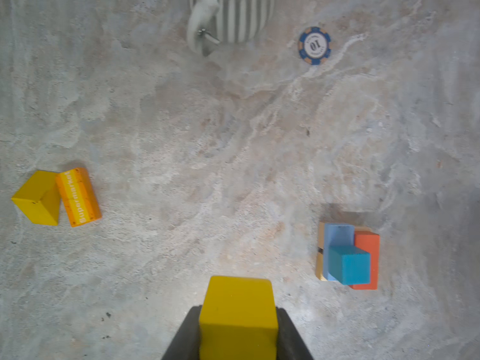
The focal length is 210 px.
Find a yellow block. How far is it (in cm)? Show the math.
Position in the image: (238, 319)
Edges: (199, 324), (277, 324)
Size in pixels = 277 - 199 = 78 px
Real size ~ 2.8 cm
Depth = focal length * real size / size in pixels = 210 * 2.8 / 78 = 7.5 cm
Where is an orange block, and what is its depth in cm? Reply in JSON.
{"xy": [76, 192], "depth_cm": 23.9}
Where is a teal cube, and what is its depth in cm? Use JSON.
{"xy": [349, 259], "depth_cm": 22.0}
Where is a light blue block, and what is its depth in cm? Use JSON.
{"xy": [338, 236], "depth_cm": 24.5}
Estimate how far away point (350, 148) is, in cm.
27.0
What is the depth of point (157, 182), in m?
0.258
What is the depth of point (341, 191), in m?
0.272
